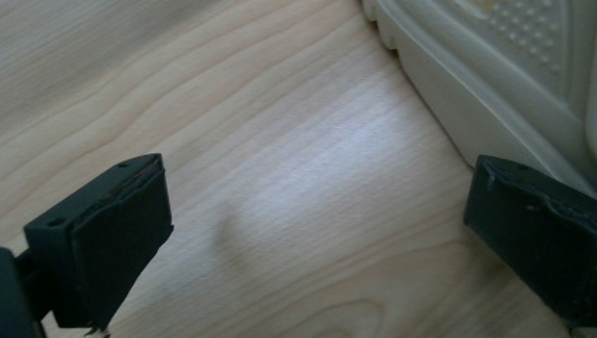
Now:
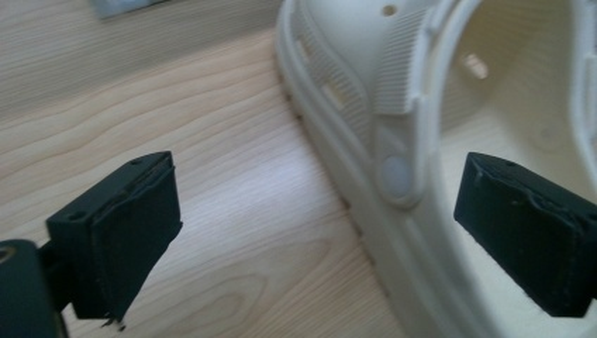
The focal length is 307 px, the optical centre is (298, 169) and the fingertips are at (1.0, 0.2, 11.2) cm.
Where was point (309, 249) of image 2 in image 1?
[443, 257]
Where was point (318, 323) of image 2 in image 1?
out of view
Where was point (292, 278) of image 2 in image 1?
[422, 302]
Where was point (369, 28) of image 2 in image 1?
out of view
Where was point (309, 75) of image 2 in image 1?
out of view
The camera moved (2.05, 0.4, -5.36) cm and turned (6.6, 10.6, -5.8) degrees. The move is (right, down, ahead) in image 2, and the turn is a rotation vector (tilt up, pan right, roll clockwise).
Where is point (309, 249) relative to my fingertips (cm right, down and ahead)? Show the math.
Match in image 1: (443, 257)
Lens distortion: small
Corrected for the turn = (443, 257) rotated by (-6.6, -10.6, 5.8) degrees = (372, 301)
Disparity in x = 372 - 309 = 63 px
Pixels from centre = 372 - 298 = 74 px
Depth = (focal length * move right - pixels from centre * move ahead) / disparity = (307 * 2.05 - 74 * (-5.36)) / 63 = (629.35 - (-396.64)) / 63 = 1025.99 / 63 = 16.3 cm
Right of the camera = (x - centre x) * depth / focal length = (309 - 298) * 16.3 / 307 = 0.6 cm
Down from the camera = (y - centre y) * depth / focal length = (249 - 169) * 16.3 / 307 = 4.2 cm
From the fingertips = (right, down, depth) - fingertips = (0.6, 4.2, 16.3) - (1.0, 0.2, 11.2) = (-0.4, 4.0, 5.1) cm
Between the fingers? no
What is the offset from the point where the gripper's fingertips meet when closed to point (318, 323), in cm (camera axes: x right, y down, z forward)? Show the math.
Match in image 1: out of view, so can't triangulate
Depth: about 14.7 cm
Right of the camera = (x - centre x) * depth / focal length = (318 - 298) * 14.7 / 307 = 1.0 cm
Down from the camera = (y - centre y) * depth / focal length = (323 - 169) * 14.7 / 307 = 7.4 cm
From the fingertips = (right, down, depth) - fingertips = (1.0, 7.4, 14.7) - (1.0, 0.2, 11.2) = (0.0, 7.2, 3.5) cm
Between the fingers? no
